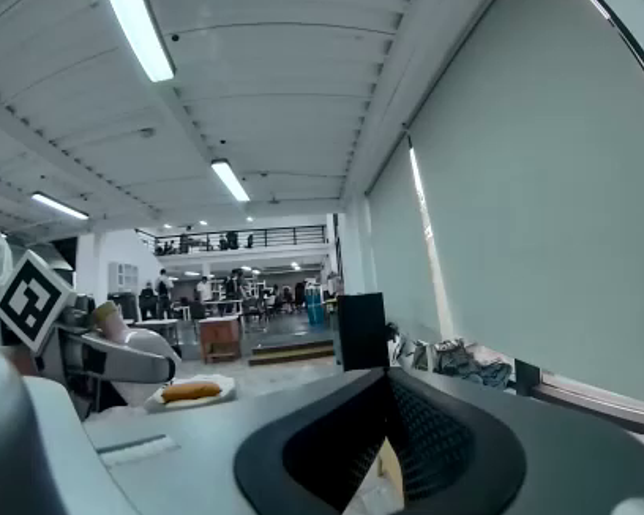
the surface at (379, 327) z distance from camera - 1979 mm
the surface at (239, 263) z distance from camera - 6361 mm
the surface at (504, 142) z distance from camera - 888 mm
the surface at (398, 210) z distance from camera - 2498 mm
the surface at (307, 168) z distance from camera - 3653 mm
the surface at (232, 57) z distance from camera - 1600 mm
